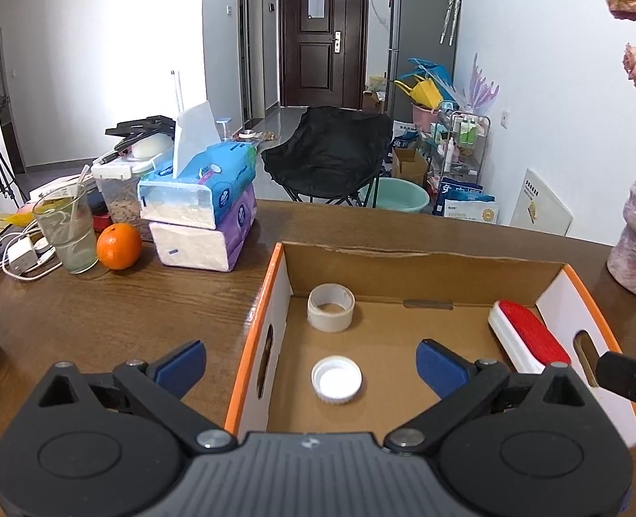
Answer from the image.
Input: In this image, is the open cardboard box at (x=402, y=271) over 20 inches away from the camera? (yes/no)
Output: No
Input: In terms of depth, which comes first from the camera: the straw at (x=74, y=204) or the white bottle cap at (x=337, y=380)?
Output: The white bottle cap
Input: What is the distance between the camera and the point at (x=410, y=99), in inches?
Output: 97.2 inches
